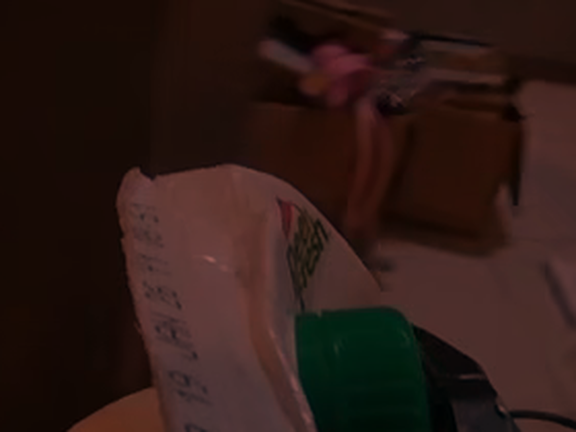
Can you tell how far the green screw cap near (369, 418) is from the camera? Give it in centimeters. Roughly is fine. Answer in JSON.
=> {"result_cm": 8}
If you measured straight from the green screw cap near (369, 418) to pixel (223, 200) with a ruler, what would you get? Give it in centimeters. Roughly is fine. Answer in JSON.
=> {"result_cm": 3}
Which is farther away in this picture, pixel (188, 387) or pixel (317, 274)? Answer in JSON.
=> {"result": "pixel (317, 274)"}
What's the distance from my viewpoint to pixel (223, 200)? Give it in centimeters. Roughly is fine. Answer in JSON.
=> {"result_cm": 9}
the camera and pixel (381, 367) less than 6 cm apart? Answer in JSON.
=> {"result": false}
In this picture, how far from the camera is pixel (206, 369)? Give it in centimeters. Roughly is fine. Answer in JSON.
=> {"result_cm": 7}
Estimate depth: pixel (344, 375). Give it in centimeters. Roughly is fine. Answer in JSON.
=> {"result_cm": 8}
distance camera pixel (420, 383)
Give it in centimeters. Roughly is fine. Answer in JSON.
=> {"result_cm": 8}
